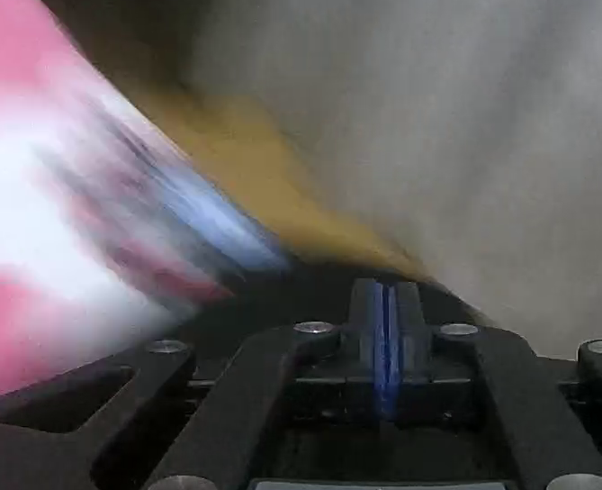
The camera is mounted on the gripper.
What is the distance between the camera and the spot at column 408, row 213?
Approx. 116.1 cm
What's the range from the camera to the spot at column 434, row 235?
Approx. 110.7 cm
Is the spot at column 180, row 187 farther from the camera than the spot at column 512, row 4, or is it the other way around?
The spot at column 512, row 4
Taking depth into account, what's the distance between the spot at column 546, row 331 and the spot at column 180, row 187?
Approx. 92.1 cm
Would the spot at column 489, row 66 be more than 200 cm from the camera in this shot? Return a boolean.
False
